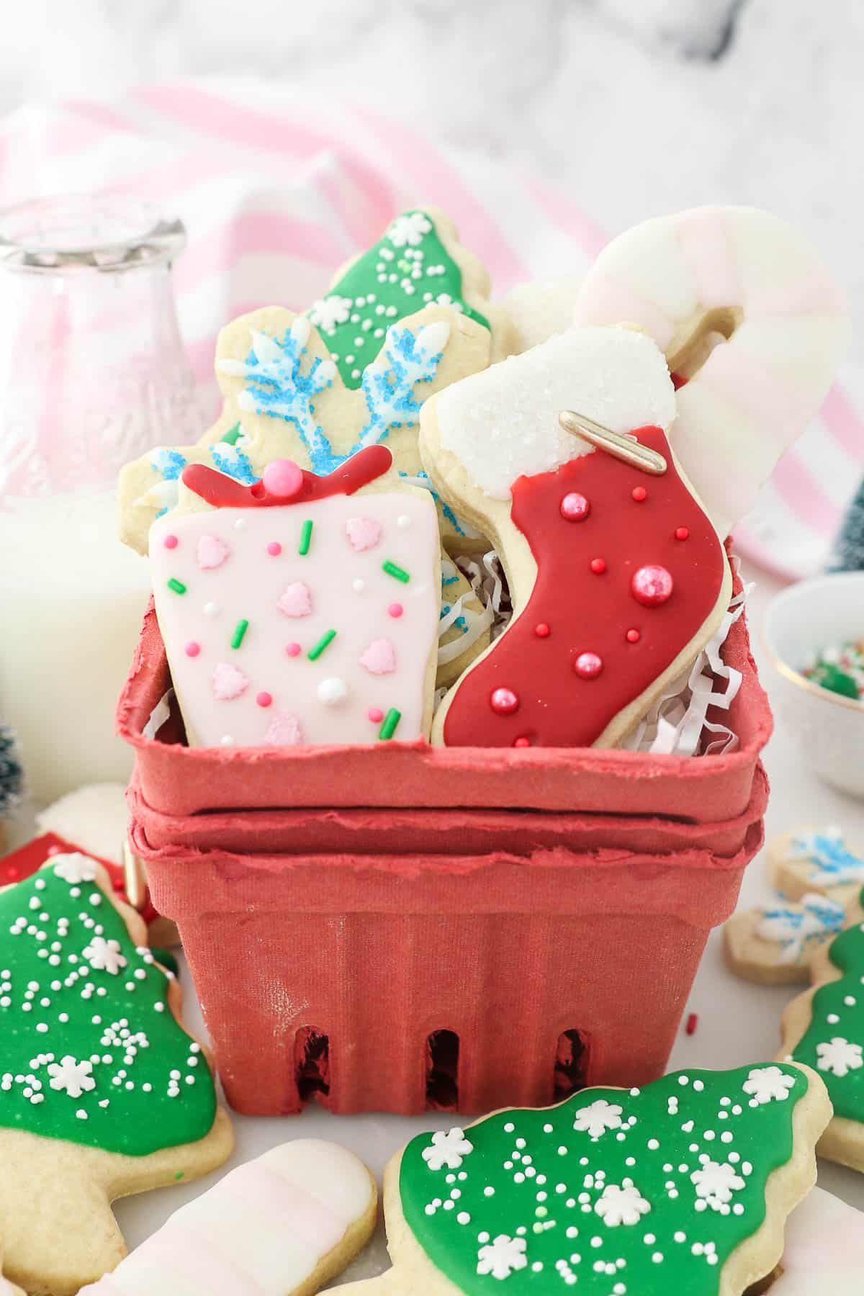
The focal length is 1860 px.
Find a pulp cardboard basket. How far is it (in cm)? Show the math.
Location: (439, 905)
Endpoints: (154, 900), (729, 905)
Size in pixels = √((729 - 154)² + (905 - 900)²) = 575 px
True size ≈ 10.7 cm
Depth = focal length × true size / size in pixels = 1860 × 10.7 / 575 = 34.6 cm
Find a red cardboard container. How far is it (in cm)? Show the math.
Location: (439, 766)
Endpoints: (139, 756), (750, 771)
Size in pixels = √((750 - 139)² + (771 - 756)²) = 611 px
True size ≈ 10.8 cm
Depth = focal length × true size / size in pixels = 1860 × 10.8 / 611 = 32.9 cm
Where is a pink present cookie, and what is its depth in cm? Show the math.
Location: (301, 607)
Endpoints: (184, 472), (420, 736)
Size in pixels = √((420 - 184)² + (736 - 472)²) = 354 px
True size ≈ 6.7 cm
Depth = focal length × true size / size in pixels = 1860 × 6.7 / 354 = 35.2 cm
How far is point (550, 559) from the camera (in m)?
0.357
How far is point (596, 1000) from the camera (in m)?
0.363
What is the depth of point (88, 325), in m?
0.459
